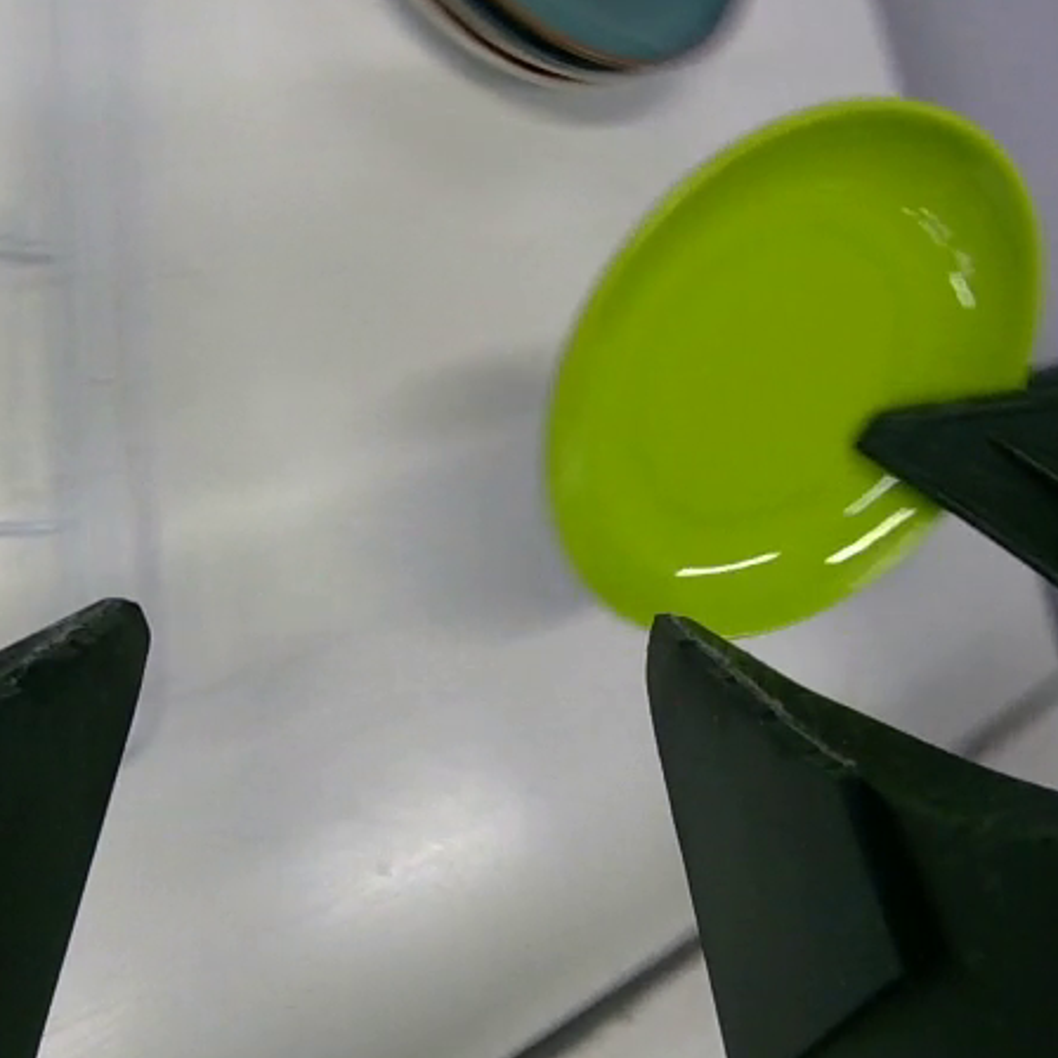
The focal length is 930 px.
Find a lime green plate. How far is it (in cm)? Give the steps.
Location: (839, 270)
Endpoints: (624, 615), (953, 116)
Size in the image = √((953 − 624)² + (615 − 116)²) = 598 px
Physical size ≈ 14.4 cm
Distance = focal length × physical size / size in the image = 930 × 14.4 / 598 = 22.4 cm
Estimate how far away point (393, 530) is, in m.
0.422
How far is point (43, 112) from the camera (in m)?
0.371
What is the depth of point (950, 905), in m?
0.062
